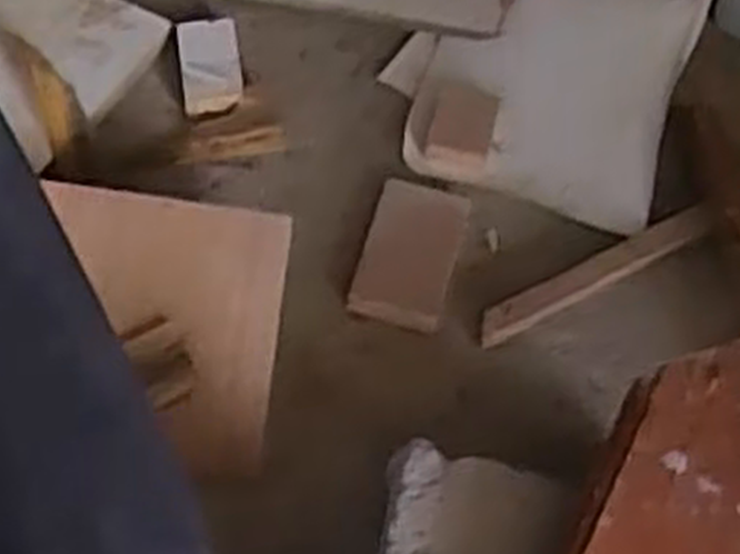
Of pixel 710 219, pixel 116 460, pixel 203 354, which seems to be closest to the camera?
pixel 116 460

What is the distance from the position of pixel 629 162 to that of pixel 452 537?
1.026 ft

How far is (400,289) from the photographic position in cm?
75.9

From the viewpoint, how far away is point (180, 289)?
0.701 metres

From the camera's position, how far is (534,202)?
2.682ft

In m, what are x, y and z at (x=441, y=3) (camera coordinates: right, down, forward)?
(0.050, -0.191, 0.863)

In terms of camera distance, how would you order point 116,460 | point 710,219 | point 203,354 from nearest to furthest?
1. point 116,460
2. point 203,354
3. point 710,219

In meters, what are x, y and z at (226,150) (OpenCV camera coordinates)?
(-0.096, -0.084, 0.816)

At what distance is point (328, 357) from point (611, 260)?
192mm

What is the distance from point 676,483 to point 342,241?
279mm

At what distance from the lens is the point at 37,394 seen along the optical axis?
0.341 m

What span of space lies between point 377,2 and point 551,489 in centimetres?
39.0

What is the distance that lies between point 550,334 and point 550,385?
0.034 m

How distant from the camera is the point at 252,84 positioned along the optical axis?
0.826m

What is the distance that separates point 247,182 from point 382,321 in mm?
133

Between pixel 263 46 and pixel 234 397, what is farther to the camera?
pixel 263 46

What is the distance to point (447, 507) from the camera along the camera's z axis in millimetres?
624

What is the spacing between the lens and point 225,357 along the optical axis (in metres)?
0.706

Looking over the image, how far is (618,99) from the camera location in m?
0.819

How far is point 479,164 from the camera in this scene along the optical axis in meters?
0.823

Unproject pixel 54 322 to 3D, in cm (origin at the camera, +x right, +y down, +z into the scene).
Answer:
(-8.7, 1.3, 33.6)

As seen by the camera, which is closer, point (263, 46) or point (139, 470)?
point (139, 470)
